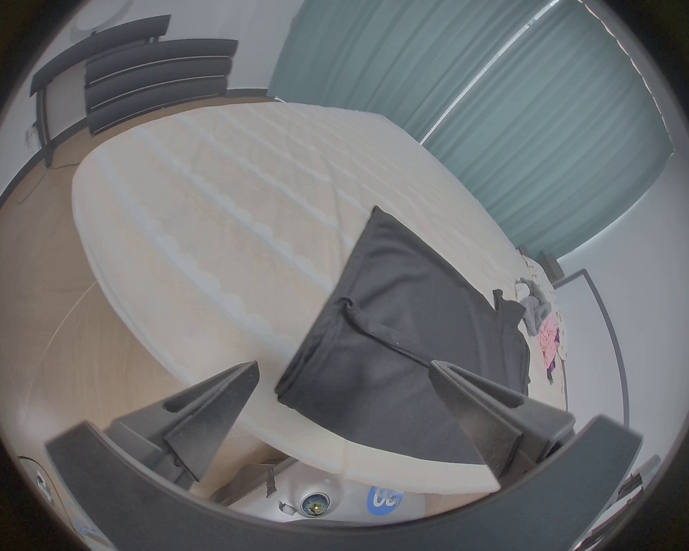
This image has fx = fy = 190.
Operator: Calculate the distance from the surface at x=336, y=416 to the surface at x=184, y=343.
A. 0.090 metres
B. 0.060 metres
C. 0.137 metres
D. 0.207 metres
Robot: C. 0.137 metres
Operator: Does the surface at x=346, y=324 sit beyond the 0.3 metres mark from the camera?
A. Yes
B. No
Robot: B. No
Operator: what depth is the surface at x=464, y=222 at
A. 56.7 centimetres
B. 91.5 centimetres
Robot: A. 56.7 centimetres
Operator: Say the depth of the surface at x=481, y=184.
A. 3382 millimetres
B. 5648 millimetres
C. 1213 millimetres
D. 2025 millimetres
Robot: C. 1213 millimetres
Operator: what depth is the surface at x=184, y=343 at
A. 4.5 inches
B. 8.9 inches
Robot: A. 4.5 inches
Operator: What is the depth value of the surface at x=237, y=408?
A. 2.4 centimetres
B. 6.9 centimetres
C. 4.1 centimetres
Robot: B. 6.9 centimetres
